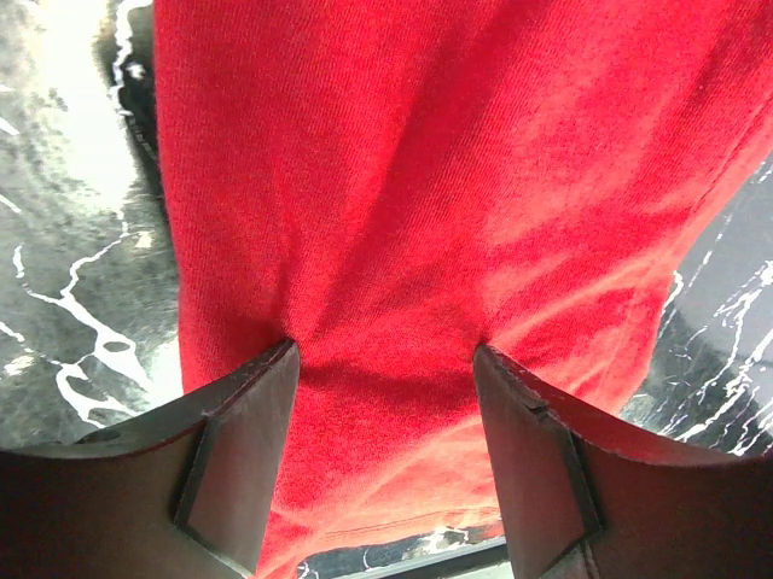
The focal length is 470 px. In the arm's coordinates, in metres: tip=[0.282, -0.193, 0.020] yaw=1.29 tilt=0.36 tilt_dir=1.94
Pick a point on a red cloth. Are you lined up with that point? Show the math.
Red cloth: at (411, 181)
Where the gripper would land: (379, 348)
Error right in the image ≈ 0.008 m
Error up in the image ≈ 0.054 m
Image right, in the arm's axes = (cos(yaw), sin(yaw)) = (cos(1.29), sin(1.29)) = (0.277, 0.961)
Image up, in the arm's axes = (-sin(yaw), cos(yaw)) = (-0.961, 0.277)
Move = error right × image right + error up × image up = 0.008 × (0.277, 0.961) + 0.054 × (-0.961, 0.277) = (-0.050, 0.023) m
Goal = tip + move = (0.282, -0.193) + (-0.050, 0.023) = (0.232, -0.170) m
Length of the move = √((-0.050)² + 0.023²) = 0.055 m
Lined up (within 0.02 m)? 0.055 ≥ 0.02, so no
